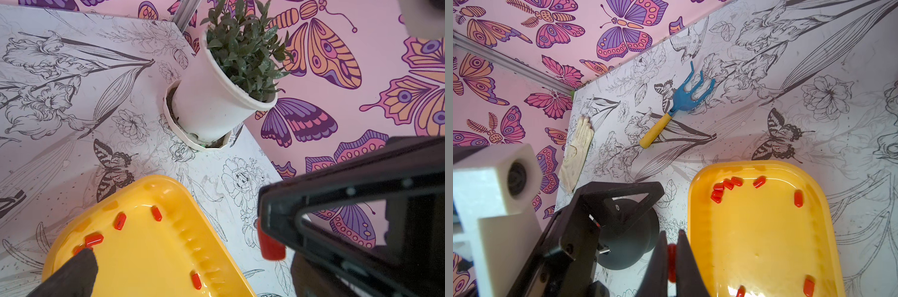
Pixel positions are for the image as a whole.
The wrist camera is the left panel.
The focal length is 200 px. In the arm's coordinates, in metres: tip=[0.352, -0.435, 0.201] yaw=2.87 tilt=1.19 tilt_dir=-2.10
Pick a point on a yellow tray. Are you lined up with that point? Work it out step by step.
Yellow tray: at (150, 276)
Going straight down, the gripper lands at: (103, 288)
Error right in the picture ~ 0.053 m
Error up in the picture ~ 0.015 m
Picture right, in the arm's axes = (cos(yaw), sin(yaw)) = (cos(2.87), sin(2.87)) = (-0.963, 0.268)
Picture up, in the arm's axes = (-sin(yaw), cos(yaw)) = (-0.268, -0.963)
Move = error right * picture right + error up * picture up = 0.053 * (-0.963, 0.268) + 0.015 * (-0.268, -0.963) = (-0.055, 0.000) m
Target = tip + move = (0.352, -0.435) + (-0.055, 0.000) = (0.297, -0.435) m
Length of the move = sqrt((-0.055)**2 + 0.000**2) = 0.055 m
Lined up (within 0.02 m)? 0.055 >= 0.02, so no
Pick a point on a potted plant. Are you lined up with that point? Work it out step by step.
Potted plant: at (241, 45)
Going straight down, the gripper lands at: (103, 288)
Error right in the picture ~ 0.084 m
Error up in the picture ~ 0.273 m
Picture right, in the arm's axes = (cos(yaw), sin(yaw)) = (cos(2.87), sin(2.87)) = (-0.963, 0.268)
Picture up, in the arm's axes = (-sin(yaw), cos(yaw)) = (-0.268, -0.963)
Move = error right * picture right + error up * picture up = 0.084 * (-0.963, 0.268) + 0.273 * (-0.268, -0.963) = (-0.154, -0.240) m
Target = tip + move = (0.352, -0.435) + (-0.154, -0.240) = (0.198, -0.675) m
Length of the move = sqrt((-0.154)**2 + (-0.240)**2) = 0.285 m
Lined up (within 0.02 m)? 0.285 >= 0.02, so no
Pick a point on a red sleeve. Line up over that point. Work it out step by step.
Red sleeve: at (271, 246)
Going straight down, the gripper lands at: (103, 288)
Error right in the picture ~ 0.022 m
Error up in the picture ~ 0.004 m
Picture right, in the arm's axes = (cos(yaw), sin(yaw)) = (cos(2.87), sin(2.87)) = (-0.963, 0.268)
Picture up, in the arm's axes = (-sin(yaw), cos(yaw)) = (-0.268, -0.963)
Move = error right * picture right + error up * picture up = 0.022 * (-0.963, 0.268) + 0.004 * (-0.268, -0.963) = (-0.022, 0.002) m
Target = tip + move = (0.352, -0.435) + (-0.022, 0.002) = (0.330, -0.433) m
Length of the move = sqrt((-0.022)**2 + 0.002**2) = 0.022 m
Already lined up (within 0.02 m)? 0.022 >= 0.02, so no
